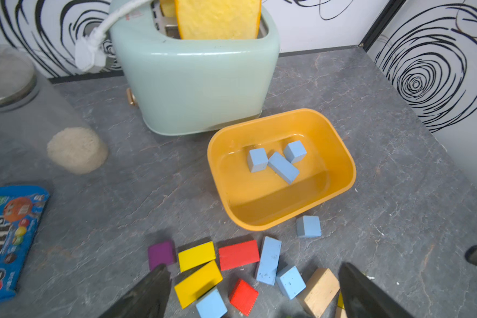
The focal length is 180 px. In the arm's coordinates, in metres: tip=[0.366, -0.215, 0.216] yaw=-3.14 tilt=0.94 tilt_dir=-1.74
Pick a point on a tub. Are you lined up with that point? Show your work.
Tub: at (337, 152)
Going straight down, the gripper lands at: (223, 261)
Gap right in the picture ≈ 0.202 m
Gap up in the picture ≈ 0.175 m
Picture right, in the arm's axes = (cos(yaw), sin(yaw)) = (cos(-3.14), sin(-3.14)) = (-1.000, -0.002)
Picture up, in the arm's axes = (-sin(yaw), cos(yaw)) = (0.002, -1.000)
Move = gap right · picture right + gap up · picture up = 0.202 · (-1.000, -0.002) + 0.175 · (0.002, -1.000) = (-0.202, -0.175) m
Goal = tip + move = (0.366, -0.215) + (-0.202, -0.175) = (0.164, -0.390) m
Distance to move = √((-0.202)² + (-0.175)²) = 0.267 m
Lined up (within 0.02 m)? 0.267 ≥ 0.02, so no
